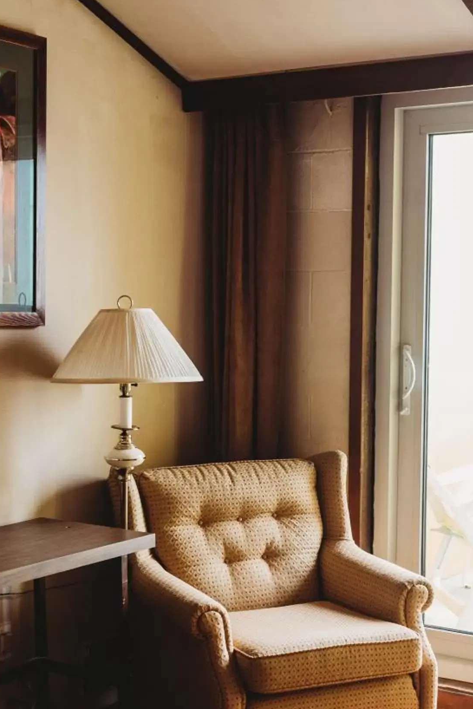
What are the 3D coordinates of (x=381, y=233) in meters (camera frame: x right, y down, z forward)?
(0.50, -0.42, 3.96)

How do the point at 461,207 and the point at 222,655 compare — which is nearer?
the point at 222,655

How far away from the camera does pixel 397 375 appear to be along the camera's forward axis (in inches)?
156

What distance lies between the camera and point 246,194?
4.02 meters

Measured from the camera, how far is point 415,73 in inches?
145

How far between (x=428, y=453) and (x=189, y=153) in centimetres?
135

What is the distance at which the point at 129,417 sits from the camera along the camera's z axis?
11.1ft

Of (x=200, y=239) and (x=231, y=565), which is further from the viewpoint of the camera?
(x=200, y=239)

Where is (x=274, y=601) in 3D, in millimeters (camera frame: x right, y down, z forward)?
(118, 774, 3521)

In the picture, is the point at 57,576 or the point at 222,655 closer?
the point at 222,655

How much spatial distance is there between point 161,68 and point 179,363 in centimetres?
115

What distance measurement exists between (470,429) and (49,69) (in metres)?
1.79

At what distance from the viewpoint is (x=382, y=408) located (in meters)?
3.96

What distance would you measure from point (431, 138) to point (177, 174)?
2.89ft

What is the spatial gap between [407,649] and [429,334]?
1219mm

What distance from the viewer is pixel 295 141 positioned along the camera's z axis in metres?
4.07

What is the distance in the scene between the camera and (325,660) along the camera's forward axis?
118 inches

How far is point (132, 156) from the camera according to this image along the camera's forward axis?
380 centimetres

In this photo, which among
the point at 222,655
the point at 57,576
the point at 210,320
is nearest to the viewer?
the point at 222,655

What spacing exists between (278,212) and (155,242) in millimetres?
441

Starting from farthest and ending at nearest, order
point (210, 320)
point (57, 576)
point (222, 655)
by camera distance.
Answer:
1. point (210, 320)
2. point (57, 576)
3. point (222, 655)

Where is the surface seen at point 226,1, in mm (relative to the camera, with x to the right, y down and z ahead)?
(-28, -1066, 3542)

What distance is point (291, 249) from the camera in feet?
13.4
